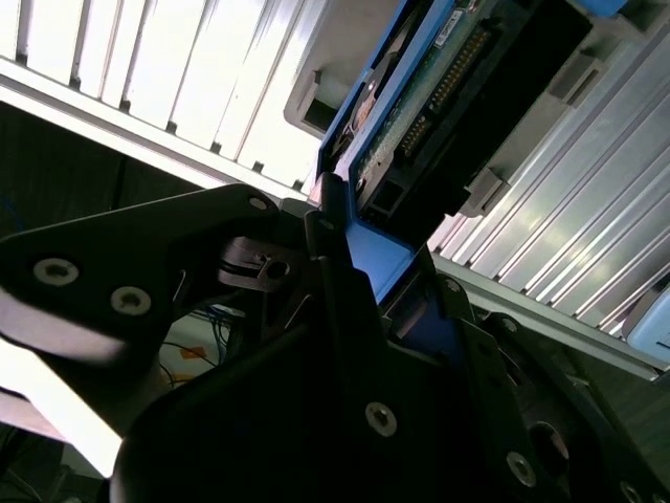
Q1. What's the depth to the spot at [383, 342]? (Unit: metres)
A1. 0.082 m.

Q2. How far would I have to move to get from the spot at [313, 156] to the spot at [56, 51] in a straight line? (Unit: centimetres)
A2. 21.7 cm.

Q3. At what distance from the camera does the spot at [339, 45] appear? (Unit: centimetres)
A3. 31.5 cm.

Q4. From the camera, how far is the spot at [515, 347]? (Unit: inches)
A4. 4.5 in.

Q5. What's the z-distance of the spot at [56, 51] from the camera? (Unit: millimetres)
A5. 320 mm.

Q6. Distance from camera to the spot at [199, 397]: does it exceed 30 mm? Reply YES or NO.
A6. YES.

